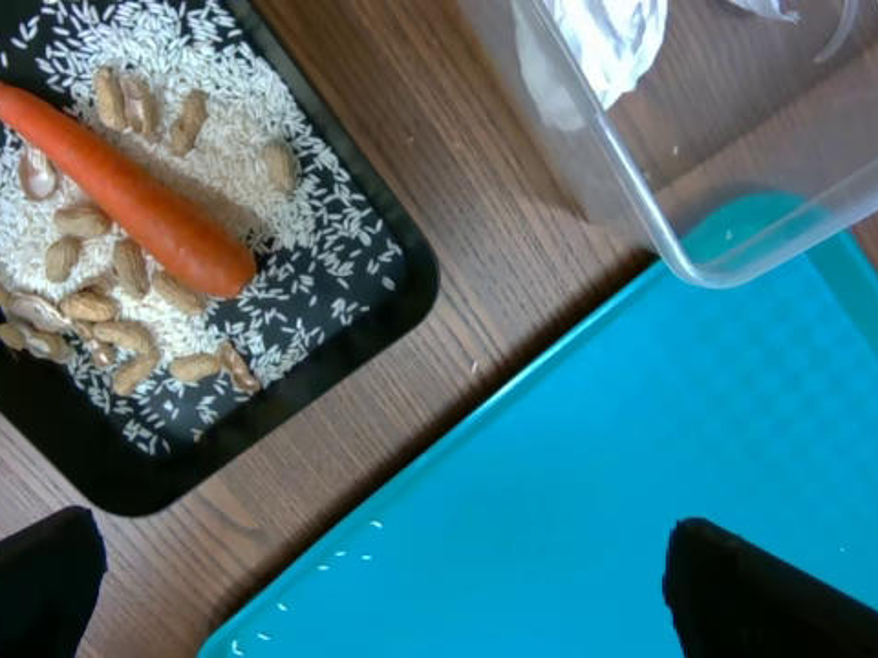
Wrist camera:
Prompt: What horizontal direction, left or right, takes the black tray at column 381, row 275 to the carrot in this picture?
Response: left

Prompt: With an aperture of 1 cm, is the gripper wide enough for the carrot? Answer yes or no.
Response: no

